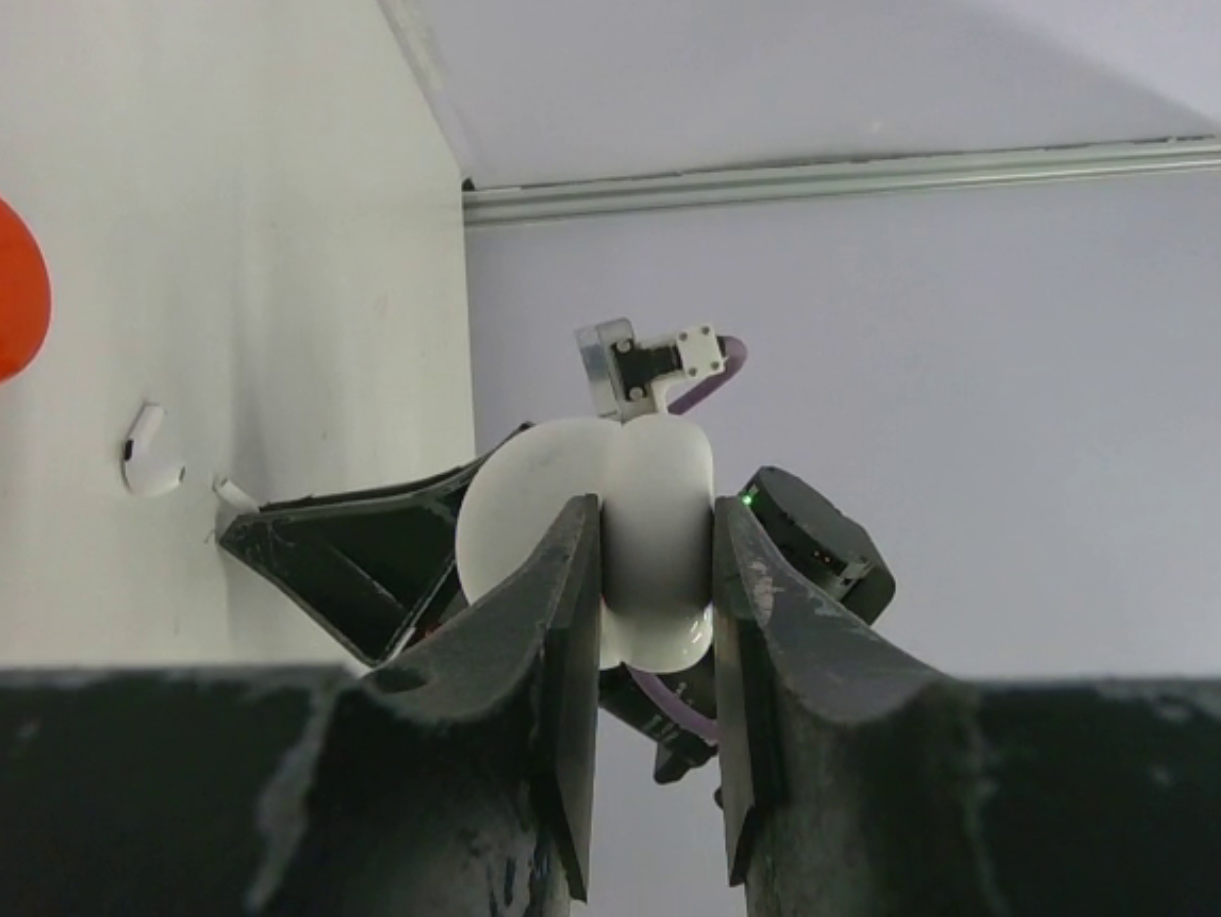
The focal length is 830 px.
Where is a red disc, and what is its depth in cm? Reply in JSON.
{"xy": [11, 273], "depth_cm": 19.1}
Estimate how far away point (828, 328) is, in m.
0.913
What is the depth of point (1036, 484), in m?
0.892
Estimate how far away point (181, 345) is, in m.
0.299
